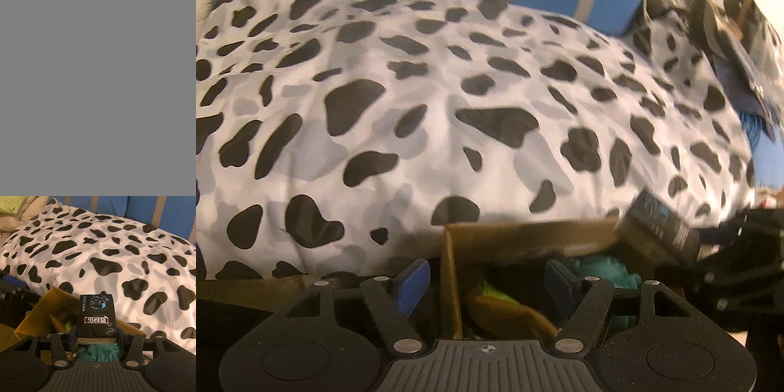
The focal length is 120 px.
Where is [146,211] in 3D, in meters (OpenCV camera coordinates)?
(0.265, -0.457, 0.521)

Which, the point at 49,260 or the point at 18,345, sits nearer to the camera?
the point at 18,345

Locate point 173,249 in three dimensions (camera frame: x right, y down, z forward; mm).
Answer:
(336, -204, 446)

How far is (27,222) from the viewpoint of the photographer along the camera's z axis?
1.989 ft

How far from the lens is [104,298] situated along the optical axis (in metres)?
0.156

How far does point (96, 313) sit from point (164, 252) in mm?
434

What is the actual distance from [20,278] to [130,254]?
44.3 cm

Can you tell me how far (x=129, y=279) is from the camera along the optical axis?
1.090 feet

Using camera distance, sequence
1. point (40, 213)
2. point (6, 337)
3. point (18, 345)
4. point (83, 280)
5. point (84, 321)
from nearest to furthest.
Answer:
point (18, 345)
point (84, 321)
point (83, 280)
point (6, 337)
point (40, 213)

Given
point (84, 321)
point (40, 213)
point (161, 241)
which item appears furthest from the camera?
point (40, 213)

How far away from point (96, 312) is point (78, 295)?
19.8 cm

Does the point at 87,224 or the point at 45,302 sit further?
the point at 87,224

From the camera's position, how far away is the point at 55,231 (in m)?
0.518

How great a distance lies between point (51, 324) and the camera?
0.348 meters

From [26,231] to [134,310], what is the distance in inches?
27.35

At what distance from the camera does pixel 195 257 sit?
0.389m

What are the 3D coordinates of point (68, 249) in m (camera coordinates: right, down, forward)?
(-0.108, -0.164, 0.420)

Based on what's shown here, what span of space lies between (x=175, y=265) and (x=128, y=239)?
232 mm

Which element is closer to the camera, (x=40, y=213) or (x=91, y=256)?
(x=91, y=256)

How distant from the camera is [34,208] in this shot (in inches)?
23.90

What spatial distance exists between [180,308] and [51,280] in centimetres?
38.5

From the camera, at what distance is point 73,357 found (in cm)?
27.4

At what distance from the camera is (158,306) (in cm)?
28.1
